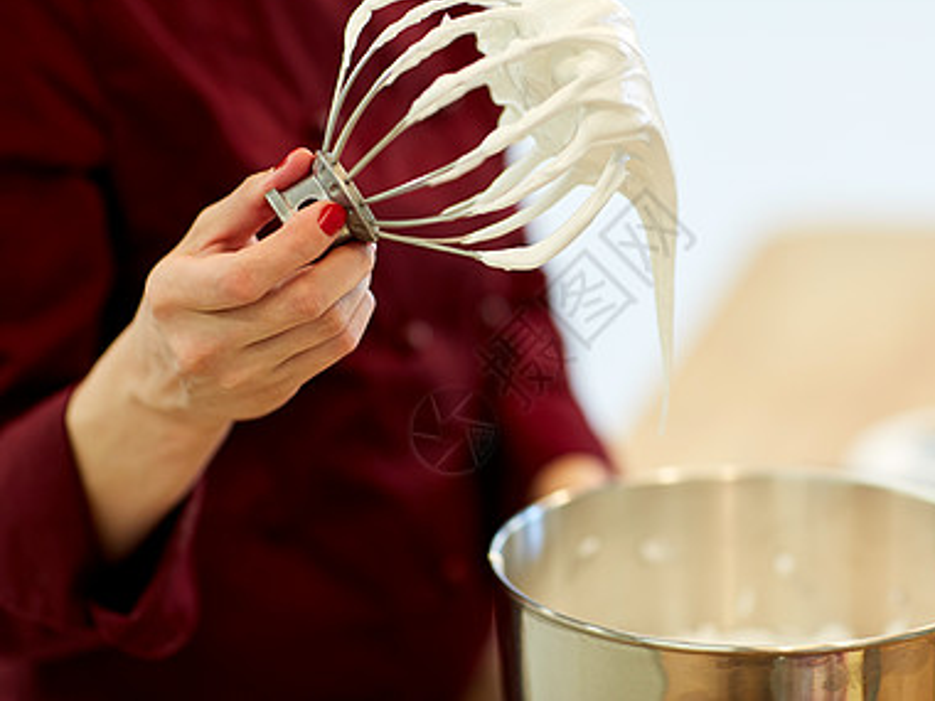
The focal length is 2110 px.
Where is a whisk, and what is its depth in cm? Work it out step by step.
Pixel: (540, 119)
Opposite edges: (338, 79), (668, 158)
Size in the image = sqrt((668 - 338)**2 + (158 - 79)**2) = 339 px
Physical size ~ 12.4 cm
Distance = focal length * physical size / size in the image = 2110 * 12.4 / 339 = 77.2 cm
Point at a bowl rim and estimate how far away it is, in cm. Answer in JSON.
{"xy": [759, 475], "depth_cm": 91.3}
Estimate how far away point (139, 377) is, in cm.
88.1
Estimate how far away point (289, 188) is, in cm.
75.5
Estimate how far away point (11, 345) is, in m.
0.971
